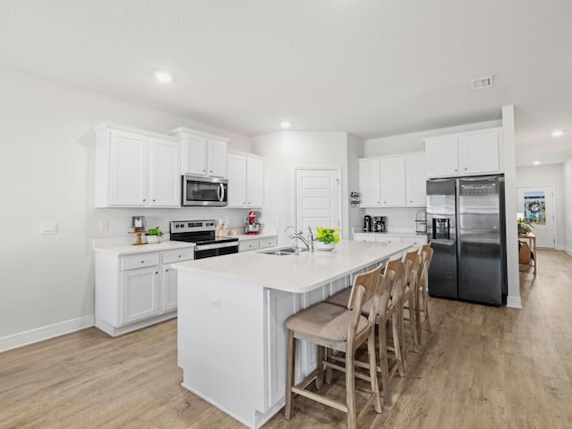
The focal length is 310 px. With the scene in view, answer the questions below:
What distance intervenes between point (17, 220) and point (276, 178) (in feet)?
11.3

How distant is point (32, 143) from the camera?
321 centimetres

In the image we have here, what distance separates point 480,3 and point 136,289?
387 centimetres

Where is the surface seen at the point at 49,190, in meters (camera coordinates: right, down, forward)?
(-2.45, -0.25, 3.31)

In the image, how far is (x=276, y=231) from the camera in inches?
212

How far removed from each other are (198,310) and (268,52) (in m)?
2.22

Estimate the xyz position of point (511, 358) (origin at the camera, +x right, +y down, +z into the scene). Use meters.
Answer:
(1.93, 1.23, 2.63)

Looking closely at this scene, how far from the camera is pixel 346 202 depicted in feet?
17.5

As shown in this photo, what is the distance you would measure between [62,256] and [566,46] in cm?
520

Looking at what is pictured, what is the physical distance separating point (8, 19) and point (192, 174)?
2225 mm

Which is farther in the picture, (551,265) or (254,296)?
(551,265)

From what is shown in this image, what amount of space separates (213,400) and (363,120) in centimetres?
410

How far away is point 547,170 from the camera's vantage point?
8829 millimetres

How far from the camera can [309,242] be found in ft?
10.3

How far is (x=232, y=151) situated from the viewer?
16.0 ft

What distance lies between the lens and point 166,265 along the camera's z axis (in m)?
3.60

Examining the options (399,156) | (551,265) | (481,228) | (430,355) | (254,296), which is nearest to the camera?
(254,296)

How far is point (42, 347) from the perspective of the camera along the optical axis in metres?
3.07

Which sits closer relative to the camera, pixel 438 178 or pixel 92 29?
pixel 92 29

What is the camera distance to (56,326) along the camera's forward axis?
334cm

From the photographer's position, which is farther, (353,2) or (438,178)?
(438,178)

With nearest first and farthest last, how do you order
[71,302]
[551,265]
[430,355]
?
[430,355], [71,302], [551,265]

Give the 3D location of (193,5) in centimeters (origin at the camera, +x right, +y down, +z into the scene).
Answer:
(-63, -143, 214)
